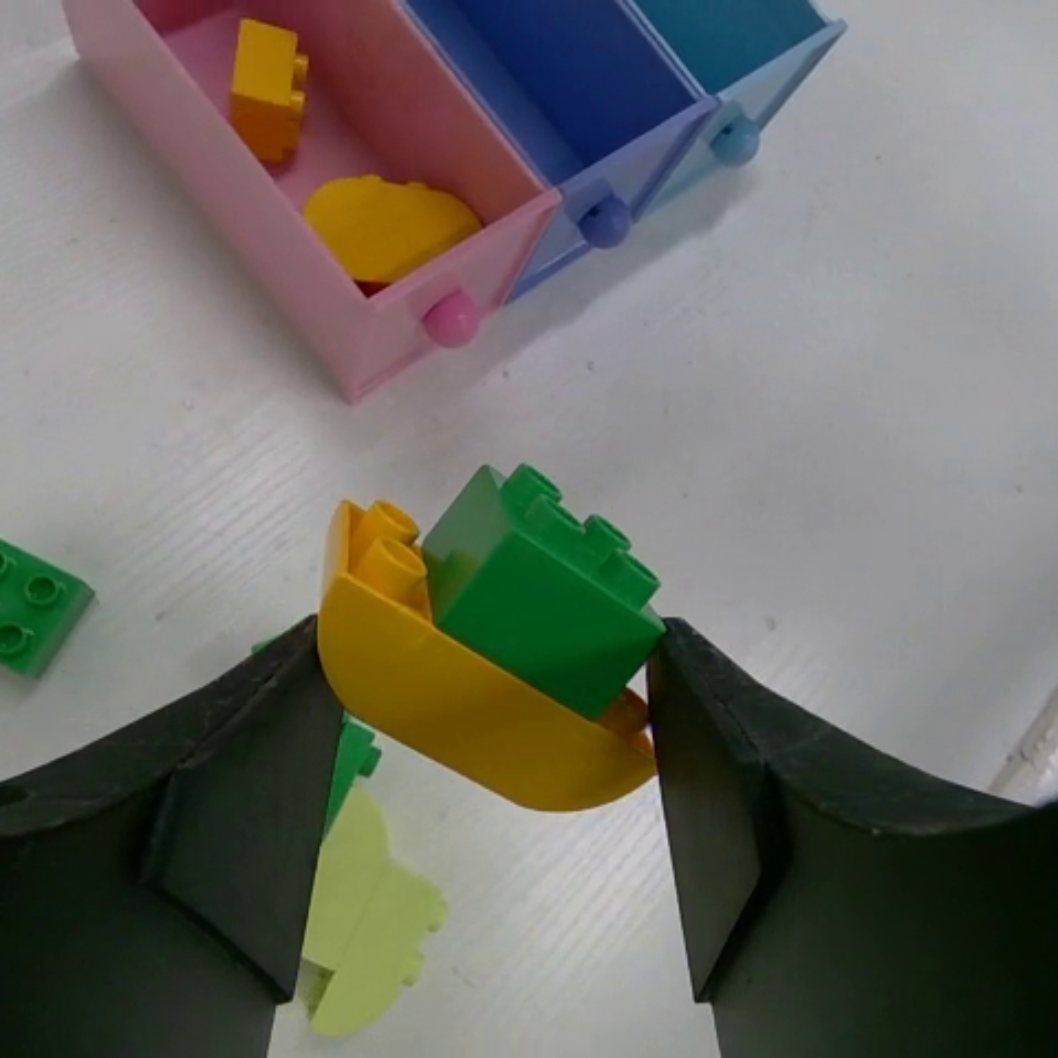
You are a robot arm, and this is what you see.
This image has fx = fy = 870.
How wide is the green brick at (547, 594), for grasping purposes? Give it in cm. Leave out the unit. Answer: 2.7
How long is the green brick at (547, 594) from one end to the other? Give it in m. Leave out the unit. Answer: 0.041
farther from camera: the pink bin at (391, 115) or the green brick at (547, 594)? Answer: pink bin
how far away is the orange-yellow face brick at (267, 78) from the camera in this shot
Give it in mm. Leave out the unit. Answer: 293
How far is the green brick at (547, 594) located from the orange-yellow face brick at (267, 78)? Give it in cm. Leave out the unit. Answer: 25.3
